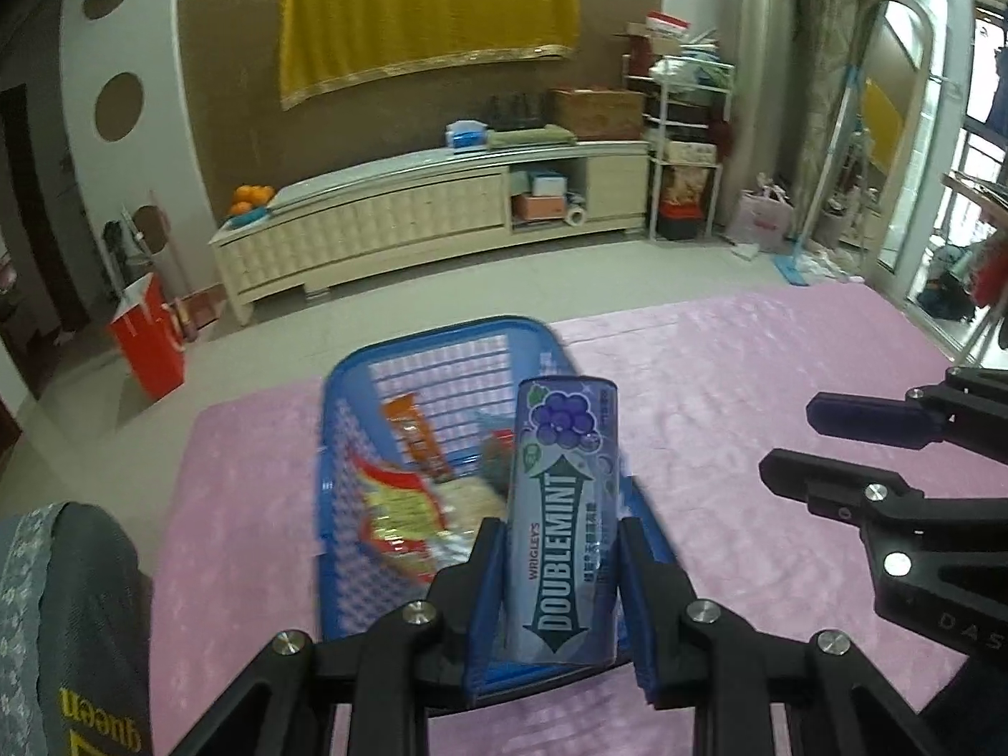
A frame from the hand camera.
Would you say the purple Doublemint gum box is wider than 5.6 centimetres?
no

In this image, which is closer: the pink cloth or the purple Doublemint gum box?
the purple Doublemint gum box

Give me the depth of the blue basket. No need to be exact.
about 32 centimetres

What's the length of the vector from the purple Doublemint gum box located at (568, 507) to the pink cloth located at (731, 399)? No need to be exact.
about 38 centimetres

